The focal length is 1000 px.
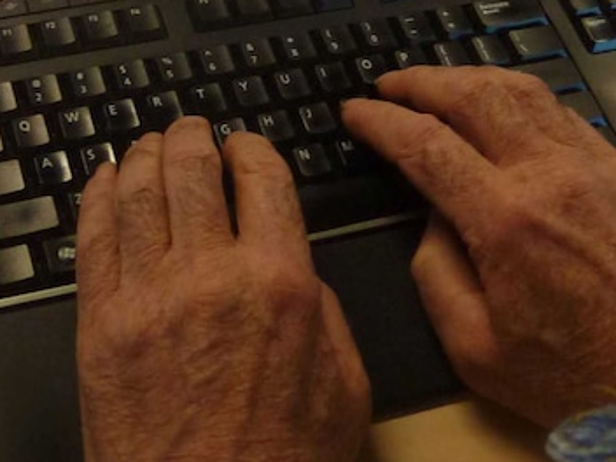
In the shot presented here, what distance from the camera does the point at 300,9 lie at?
1.75 ft

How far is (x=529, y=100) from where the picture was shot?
509 mm

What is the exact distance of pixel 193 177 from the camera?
455 millimetres

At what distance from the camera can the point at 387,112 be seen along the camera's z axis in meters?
0.49

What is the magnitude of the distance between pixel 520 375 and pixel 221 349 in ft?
0.45

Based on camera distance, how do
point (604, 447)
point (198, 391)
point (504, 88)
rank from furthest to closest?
point (504, 88) → point (198, 391) → point (604, 447)

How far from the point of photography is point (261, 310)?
427mm

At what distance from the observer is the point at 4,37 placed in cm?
49

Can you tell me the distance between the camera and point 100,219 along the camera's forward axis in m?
0.45

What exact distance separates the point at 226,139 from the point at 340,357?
121 millimetres

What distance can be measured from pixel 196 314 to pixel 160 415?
0.04 m

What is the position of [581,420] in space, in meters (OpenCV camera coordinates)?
(0.09, 0.07, 0.35)

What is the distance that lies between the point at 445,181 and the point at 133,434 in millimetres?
187

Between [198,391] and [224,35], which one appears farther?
[224,35]

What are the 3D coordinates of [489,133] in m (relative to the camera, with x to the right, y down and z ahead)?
(0.09, -0.05, 0.50)

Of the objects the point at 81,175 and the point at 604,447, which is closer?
the point at 604,447

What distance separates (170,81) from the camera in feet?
1.63

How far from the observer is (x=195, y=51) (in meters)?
0.51

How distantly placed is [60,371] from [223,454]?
0.09m

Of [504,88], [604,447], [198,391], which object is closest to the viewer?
[604,447]

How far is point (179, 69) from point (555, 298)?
0.70ft

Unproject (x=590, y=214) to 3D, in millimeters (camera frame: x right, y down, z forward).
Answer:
(133, -8, 479)
